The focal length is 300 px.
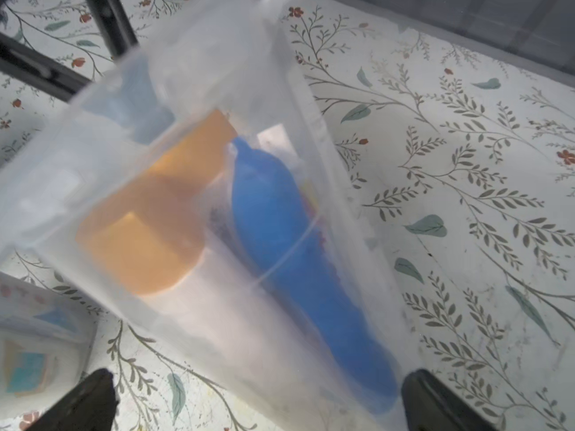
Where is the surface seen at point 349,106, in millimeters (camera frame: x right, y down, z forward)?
(59, -101, 303)

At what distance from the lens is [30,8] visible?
35.4 centimetres

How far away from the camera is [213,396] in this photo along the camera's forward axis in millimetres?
196

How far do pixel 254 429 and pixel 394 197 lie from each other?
7.70 inches

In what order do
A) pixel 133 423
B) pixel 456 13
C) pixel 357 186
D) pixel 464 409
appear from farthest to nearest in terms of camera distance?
pixel 456 13, pixel 357 186, pixel 133 423, pixel 464 409

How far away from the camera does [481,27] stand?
0.354 metres

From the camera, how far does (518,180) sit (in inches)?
10.78

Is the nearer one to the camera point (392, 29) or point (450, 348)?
point (450, 348)

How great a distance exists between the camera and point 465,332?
0.221 metres

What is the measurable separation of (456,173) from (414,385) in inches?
9.11

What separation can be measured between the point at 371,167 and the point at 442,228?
0.075 meters

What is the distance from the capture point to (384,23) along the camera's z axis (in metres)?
0.352

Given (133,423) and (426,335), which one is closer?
(133,423)

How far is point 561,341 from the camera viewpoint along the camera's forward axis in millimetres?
221

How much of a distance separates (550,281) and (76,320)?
342mm

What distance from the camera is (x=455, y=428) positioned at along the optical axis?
7.0 cm

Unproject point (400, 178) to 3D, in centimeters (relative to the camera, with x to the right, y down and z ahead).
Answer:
(9.8, -3.0, 27.1)

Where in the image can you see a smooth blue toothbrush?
(294, 242)
